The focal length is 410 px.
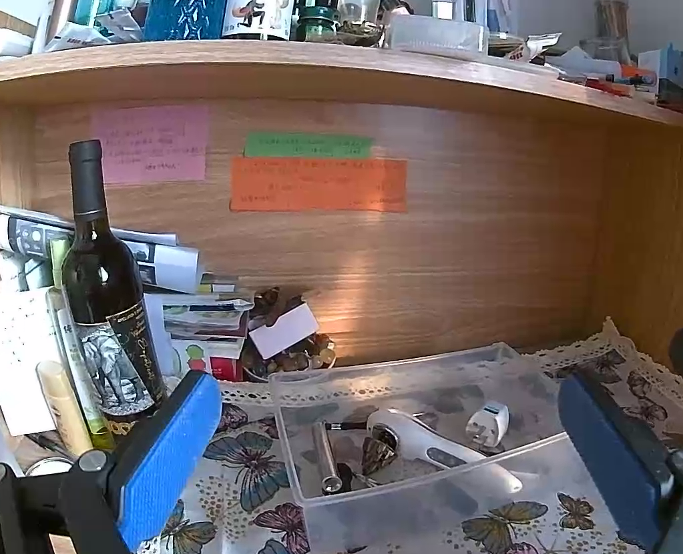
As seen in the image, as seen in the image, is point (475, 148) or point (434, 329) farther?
point (434, 329)

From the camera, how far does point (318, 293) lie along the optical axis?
500mm

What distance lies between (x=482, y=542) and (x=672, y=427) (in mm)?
289

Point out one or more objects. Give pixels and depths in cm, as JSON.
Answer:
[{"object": "wine bottle", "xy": [104, 294], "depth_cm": 27.1}]

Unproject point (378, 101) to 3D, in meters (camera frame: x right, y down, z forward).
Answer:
(0.036, -0.186, 0.405)

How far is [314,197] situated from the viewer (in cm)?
46.1

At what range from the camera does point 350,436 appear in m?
0.384

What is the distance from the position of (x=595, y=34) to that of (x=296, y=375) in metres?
0.616

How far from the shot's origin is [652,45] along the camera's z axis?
39.1 cm

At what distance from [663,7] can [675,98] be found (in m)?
0.188

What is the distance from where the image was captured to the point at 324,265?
49.0 cm

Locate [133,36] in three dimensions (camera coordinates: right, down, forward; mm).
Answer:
(-158, -171, 234)

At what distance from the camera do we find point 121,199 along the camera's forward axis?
0.421 meters

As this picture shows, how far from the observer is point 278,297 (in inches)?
17.03

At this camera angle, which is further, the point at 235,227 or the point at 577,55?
the point at 235,227

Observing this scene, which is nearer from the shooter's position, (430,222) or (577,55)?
(577,55)

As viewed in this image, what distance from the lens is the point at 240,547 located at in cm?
25.0

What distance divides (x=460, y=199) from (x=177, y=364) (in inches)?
14.84
